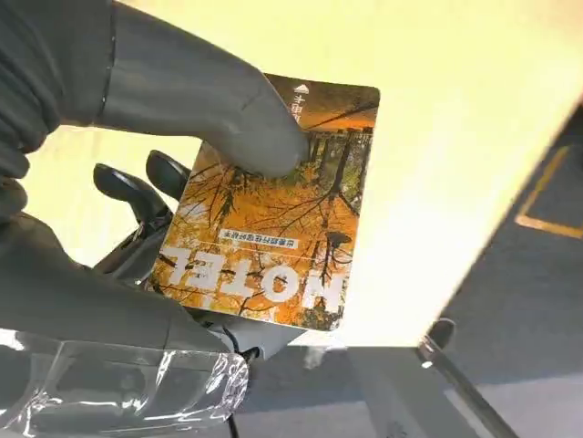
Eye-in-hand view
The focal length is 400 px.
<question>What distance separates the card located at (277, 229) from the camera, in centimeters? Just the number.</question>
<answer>10.9</answer>
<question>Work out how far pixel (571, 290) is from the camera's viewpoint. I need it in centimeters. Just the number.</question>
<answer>249.8</answer>
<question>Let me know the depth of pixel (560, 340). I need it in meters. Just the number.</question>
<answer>2.786</answer>
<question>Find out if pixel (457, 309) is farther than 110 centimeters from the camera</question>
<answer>yes</answer>
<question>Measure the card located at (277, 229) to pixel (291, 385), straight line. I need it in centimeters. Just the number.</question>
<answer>181.8</answer>
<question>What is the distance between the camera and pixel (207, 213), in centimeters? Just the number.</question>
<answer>11.5</answer>
